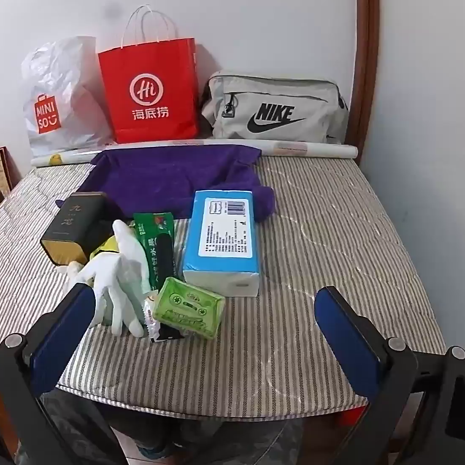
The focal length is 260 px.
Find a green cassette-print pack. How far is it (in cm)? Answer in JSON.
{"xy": [189, 309], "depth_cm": 27.1}
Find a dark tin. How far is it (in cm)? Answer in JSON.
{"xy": [75, 227], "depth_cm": 34.8}
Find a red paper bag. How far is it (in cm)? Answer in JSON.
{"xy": [153, 90], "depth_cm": 58.0}
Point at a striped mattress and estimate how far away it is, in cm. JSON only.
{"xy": [318, 220], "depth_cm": 42.6}
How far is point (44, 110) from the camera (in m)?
0.549
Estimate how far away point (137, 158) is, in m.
0.585
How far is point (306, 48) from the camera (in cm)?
59.1
